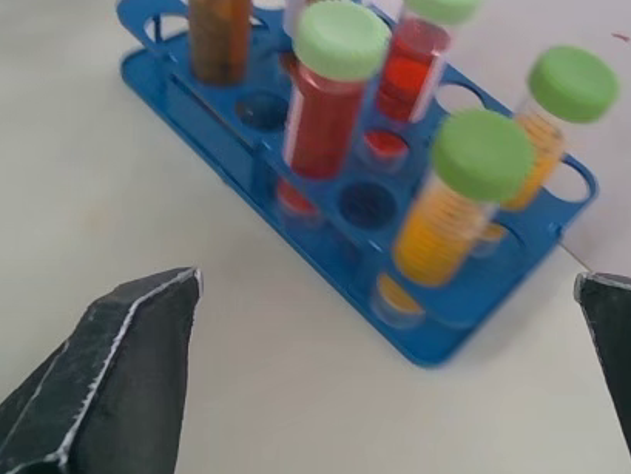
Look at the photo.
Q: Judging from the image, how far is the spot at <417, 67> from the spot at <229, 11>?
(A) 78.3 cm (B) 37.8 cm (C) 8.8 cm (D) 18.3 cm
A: C
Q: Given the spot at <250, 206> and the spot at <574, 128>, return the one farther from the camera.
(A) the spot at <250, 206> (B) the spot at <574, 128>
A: A
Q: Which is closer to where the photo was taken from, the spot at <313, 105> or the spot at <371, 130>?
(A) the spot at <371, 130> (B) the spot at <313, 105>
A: B
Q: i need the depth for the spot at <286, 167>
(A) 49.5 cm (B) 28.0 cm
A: B
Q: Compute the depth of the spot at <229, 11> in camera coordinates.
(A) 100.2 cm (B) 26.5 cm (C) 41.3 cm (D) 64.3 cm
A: B
